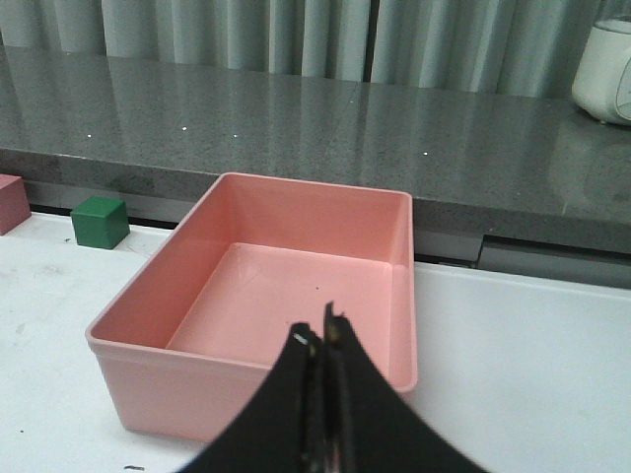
Is the spot at pixel (105,282) nearer the camera than the spot at pixel (309,361) is? Reply YES or NO. -> NO
Find the depth of the spot at pixel (220,137). -> 74.8cm
What's the length of the vector from the spot at pixel (576,390) to the spot at pixel (313,301)? -> 27.4cm
Can you tell me which is farther away, the spot at pixel (576,390) or the spot at pixel (178,355)? -> the spot at pixel (576,390)
what is distance of the spot at pixel (611,99) to the camera -> 87.2cm
The spot at pixel (313,301) is how far from the camera? -> 55.3cm
How much distance lies between the spot at pixel (105,282) and the spot at pixel (611,99), point to point? -> 88.1cm
